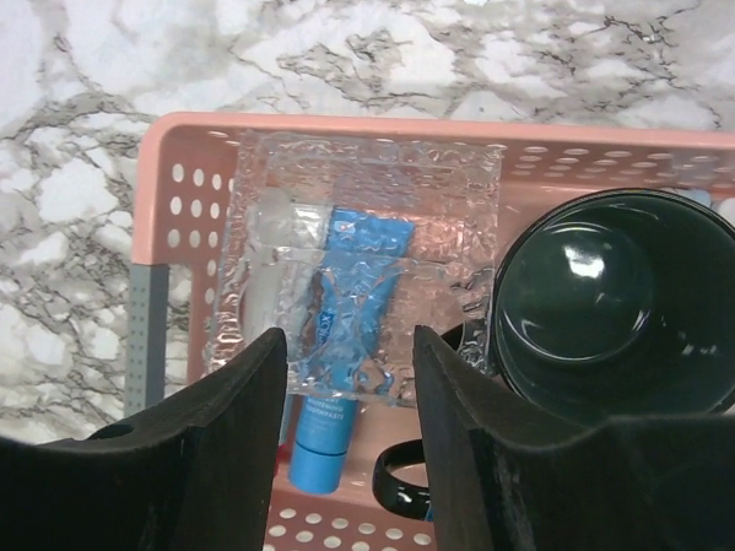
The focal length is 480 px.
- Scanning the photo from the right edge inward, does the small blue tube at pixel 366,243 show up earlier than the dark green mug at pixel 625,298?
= no
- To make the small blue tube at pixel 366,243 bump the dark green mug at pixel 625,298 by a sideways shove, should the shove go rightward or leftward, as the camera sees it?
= rightward
